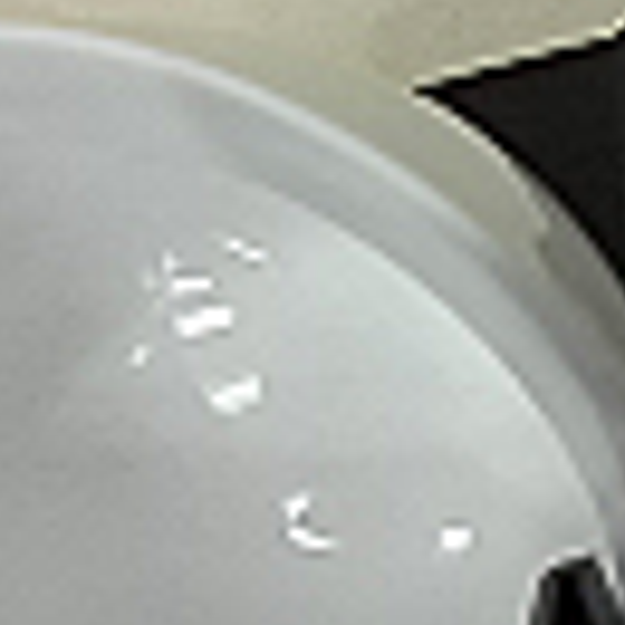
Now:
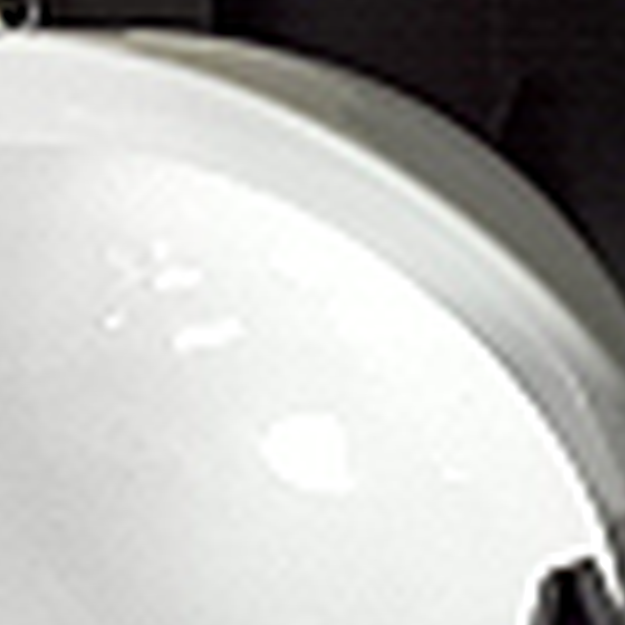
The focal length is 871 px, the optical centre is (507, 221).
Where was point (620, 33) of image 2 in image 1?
out of view
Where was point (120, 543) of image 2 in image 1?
out of view
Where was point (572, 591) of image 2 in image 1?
on the gripper
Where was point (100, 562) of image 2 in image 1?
out of view
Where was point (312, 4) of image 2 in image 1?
hidden
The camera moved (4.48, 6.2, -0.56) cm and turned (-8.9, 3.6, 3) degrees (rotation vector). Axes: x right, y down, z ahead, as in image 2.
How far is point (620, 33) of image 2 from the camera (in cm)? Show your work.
Same point in image 1: out of view, so can't triangulate
Depth: about 42.9 cm
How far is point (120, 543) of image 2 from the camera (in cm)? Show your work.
Same point in image 1: out of view, so can't triangulate
Depth: about 18.8 cm
